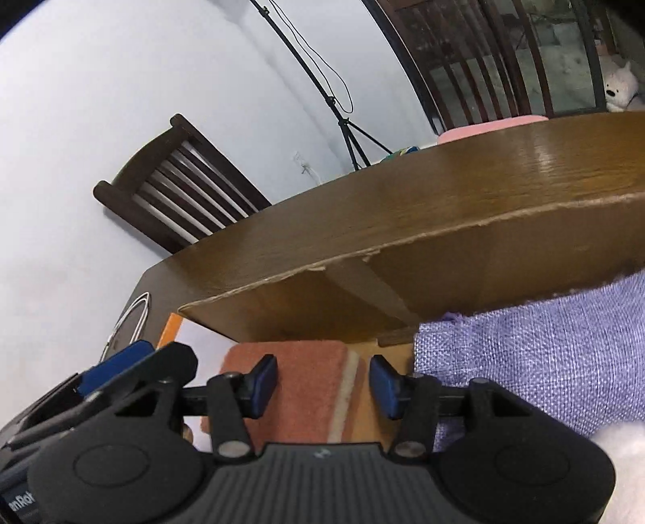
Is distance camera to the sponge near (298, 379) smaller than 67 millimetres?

No.

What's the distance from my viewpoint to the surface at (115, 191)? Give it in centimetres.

51.4 centimetres.

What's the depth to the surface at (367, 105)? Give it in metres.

1.349 metres.

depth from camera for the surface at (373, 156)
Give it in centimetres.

153.3 centimetres.

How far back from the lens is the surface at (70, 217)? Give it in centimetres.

47.8 centimetres.

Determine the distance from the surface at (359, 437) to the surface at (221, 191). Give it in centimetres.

84.3 centimetres.

